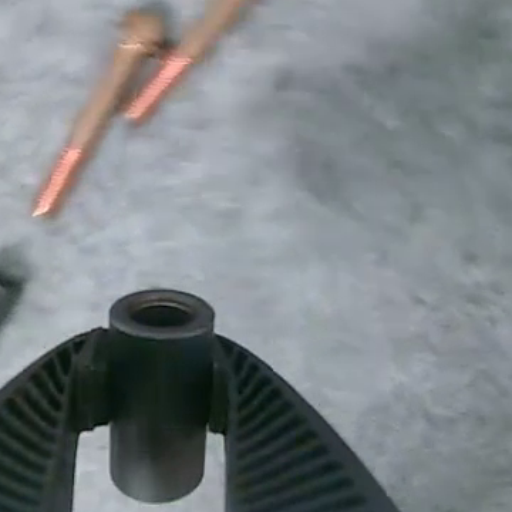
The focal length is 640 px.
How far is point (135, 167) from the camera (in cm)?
22.2
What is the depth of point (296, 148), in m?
0.212
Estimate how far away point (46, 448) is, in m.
0.095
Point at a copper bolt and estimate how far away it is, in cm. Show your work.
Position in the image: (142, 26)
Edge pixels: (53, 214), (151, 13)
Span in pixels = sqrt((151 - 53)^2 + (214 - 13)^2) = 224 px
Real span: about 7.5 cm
Distance = focal length * real span / span in pixels = 640 * 7.5 / 224 = 21.4 cm
